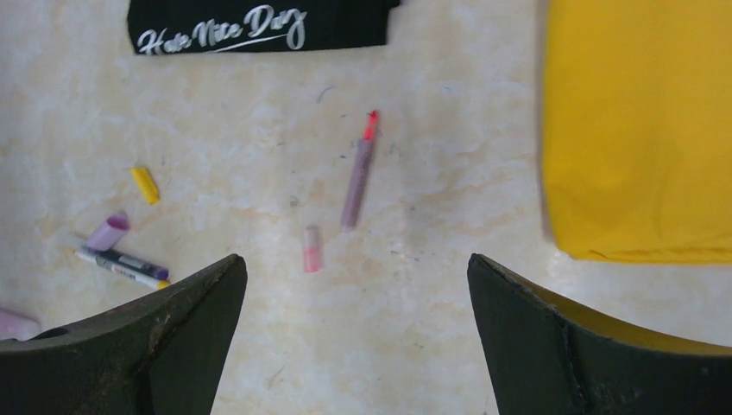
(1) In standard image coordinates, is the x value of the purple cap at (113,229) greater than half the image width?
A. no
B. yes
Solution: A. no
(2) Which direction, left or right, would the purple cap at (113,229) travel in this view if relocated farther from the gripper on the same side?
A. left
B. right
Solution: A. left
